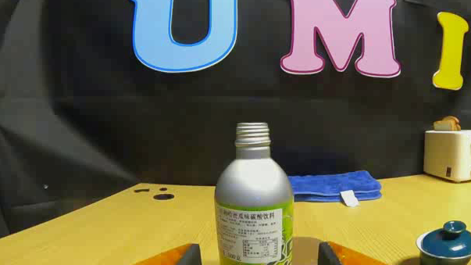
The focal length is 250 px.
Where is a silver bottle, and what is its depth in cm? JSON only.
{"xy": [255, 221], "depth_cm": 16.4}
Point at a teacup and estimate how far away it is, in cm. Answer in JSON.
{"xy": [447, 247], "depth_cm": 16.8}
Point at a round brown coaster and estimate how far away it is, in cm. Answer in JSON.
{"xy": [306, 252], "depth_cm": 29.9}
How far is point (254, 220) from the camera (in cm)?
16.4
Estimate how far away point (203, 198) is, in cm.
57.4
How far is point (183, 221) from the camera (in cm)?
42.8
